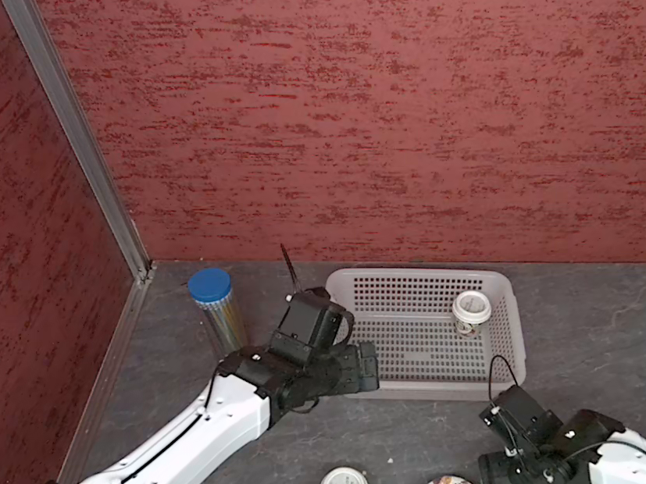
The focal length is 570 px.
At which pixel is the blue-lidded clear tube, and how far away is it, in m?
(212, 287), 0.911 m
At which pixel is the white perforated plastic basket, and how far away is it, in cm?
(408, 315), 113.0 cm
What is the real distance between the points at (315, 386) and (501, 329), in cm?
47.3
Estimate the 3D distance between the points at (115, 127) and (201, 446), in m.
0.758
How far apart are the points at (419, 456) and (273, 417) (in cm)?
42.0
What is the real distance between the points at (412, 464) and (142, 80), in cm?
78.8
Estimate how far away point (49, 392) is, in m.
0.946
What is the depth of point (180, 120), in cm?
100.4
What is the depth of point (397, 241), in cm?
122.2
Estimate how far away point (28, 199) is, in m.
0.886
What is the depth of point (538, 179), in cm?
110.5
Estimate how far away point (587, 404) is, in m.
1.012
